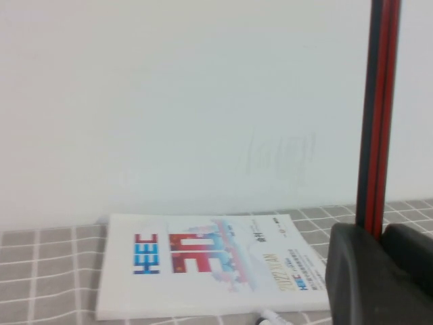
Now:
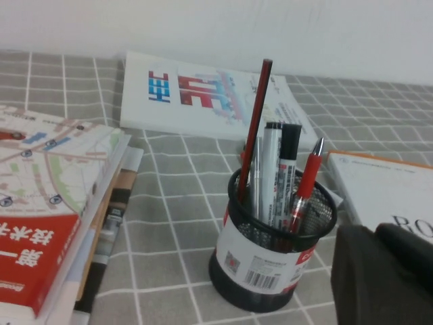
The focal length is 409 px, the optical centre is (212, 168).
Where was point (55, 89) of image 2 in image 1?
[22, 278]
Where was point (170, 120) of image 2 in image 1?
[160, 299]
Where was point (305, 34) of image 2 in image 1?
[302, 166]
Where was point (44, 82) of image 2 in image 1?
[10, 272]
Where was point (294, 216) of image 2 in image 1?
out of view
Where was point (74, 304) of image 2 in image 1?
out of view
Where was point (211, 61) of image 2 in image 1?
[205, 208]
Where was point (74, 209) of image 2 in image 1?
out of view
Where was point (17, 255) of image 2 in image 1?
out of view
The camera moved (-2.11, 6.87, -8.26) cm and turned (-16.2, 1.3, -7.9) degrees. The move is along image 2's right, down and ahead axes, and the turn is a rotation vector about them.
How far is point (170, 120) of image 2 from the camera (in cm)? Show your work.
Same point in image 1: (160, 299)
Lens distortion: small
With the camera's turn undone = (160, 299) rotated by (16.2, -1.3, 7.9) degrees = (144, 171)
Disparity in y = 171 - 120 = 51 px
Pixels from centre = 171 - 168 = 3 px
Depth = (focal length · move down - pixels from centre · move ahead) / disparity = (409 · 6.87 - 3 · (-8.26)) / 51 = (2809.83 - (-24.78)) / 51 = 2834.61 / 51 = 55.6 cm
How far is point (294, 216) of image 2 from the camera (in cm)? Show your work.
Same point in image 1: out of view, so can't triangulate
Estimated depth ≈ 31.2 cm
